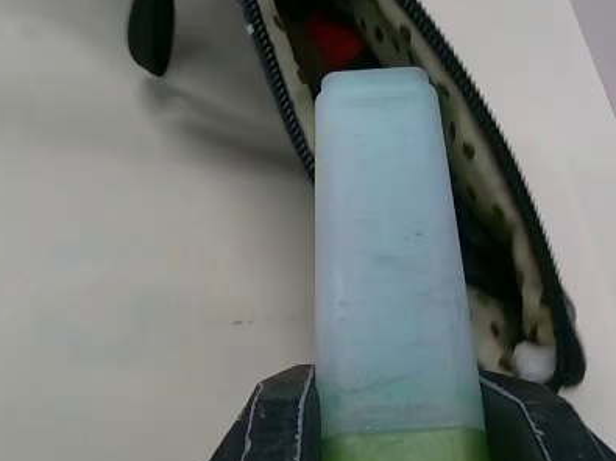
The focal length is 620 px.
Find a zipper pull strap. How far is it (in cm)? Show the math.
Position in the image: (152, 16)
Edges: (130, 11), (173, 11)
Span in pixels = 173 - 130 = 43 px
Physical span ~ 1.4 cm
Distance from the camera = focal length * physical span / span in pixels = 620 * 1.4 / 43 = 20.2 cm
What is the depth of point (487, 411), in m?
0.087
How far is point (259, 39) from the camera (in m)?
0.155
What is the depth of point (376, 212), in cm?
10.4
